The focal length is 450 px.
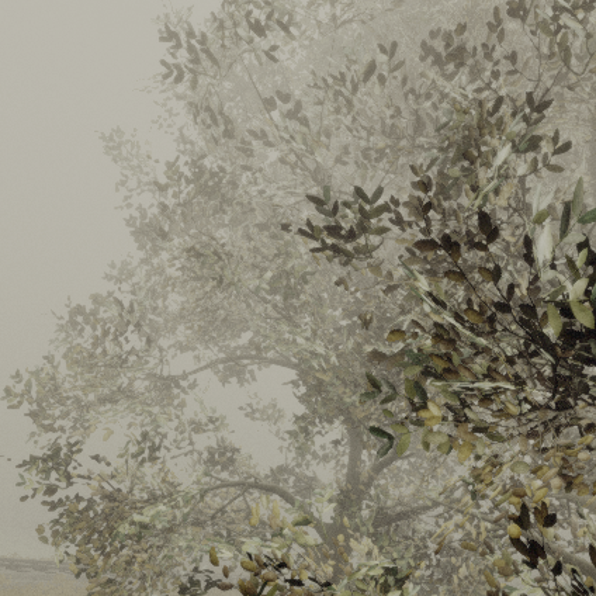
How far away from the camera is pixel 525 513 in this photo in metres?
2.80

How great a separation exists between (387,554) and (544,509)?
19.2 feet

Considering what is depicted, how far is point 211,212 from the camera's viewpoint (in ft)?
29.2

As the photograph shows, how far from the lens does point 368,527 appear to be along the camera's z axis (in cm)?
836

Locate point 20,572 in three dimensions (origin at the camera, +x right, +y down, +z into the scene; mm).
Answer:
(-10492, 10506, 16690)

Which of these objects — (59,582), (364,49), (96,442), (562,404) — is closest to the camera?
(562,404)

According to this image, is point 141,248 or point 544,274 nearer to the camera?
point 544,274

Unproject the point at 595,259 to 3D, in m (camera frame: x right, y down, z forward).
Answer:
(1.46, -0.18, 2.14)

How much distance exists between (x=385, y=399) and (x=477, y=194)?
1570 mm

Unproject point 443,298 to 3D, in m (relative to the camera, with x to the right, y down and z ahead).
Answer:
(0.96, 0.02, 2.89)

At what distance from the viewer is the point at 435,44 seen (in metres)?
8.95

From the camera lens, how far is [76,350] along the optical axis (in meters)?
8.14

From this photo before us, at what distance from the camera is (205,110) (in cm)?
718

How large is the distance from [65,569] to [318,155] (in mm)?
21171

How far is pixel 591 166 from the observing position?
7.26m

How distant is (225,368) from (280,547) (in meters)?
9.11

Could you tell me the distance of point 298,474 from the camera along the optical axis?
12.9 meters

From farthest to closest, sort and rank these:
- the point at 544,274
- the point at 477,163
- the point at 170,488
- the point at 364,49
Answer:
the point at 170,488 > the point at 364,49 > the point at 477,163 > the point at 544,274

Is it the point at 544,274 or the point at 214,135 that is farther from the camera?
the point at 214,135

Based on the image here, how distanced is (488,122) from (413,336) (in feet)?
6.42

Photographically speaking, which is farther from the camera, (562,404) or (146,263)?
(146,263)
